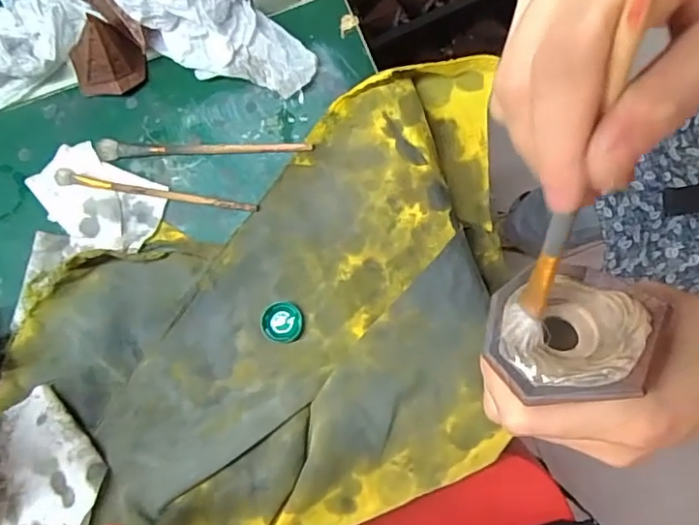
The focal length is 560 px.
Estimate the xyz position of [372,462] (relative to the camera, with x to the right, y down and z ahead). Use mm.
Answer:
(17, 153, 428)

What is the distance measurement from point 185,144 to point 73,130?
0.325 feet

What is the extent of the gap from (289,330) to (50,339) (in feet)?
0.63

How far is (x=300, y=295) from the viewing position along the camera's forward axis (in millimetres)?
455

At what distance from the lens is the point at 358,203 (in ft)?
1.55

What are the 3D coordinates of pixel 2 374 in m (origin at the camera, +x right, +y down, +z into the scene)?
(-0.272, 0.088, 0.435)

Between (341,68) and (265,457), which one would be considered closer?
(265,457)

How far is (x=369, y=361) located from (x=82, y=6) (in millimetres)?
393

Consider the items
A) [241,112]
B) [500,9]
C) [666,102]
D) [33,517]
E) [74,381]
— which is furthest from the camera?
[500,9]

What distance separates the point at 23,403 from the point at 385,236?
12.18 inches

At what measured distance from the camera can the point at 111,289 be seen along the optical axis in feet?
1.48

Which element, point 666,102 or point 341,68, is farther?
point 341,68

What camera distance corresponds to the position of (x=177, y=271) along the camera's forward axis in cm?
45.4

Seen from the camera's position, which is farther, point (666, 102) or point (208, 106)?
point (208, 106)

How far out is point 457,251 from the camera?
46.5cm

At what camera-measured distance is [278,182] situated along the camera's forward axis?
47.1cm

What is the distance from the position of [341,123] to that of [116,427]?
1.003ft

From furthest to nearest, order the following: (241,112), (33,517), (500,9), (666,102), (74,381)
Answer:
1. (500,9)
2. (241,112)
3. (74,381)
4. (33,517)
5. (666,102)

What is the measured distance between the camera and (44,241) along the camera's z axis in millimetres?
452

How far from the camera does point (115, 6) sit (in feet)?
1.46

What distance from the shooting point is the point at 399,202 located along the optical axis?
1.550 ft

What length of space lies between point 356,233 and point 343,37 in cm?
17.9

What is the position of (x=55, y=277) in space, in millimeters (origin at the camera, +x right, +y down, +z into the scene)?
(-229, 12, 433)
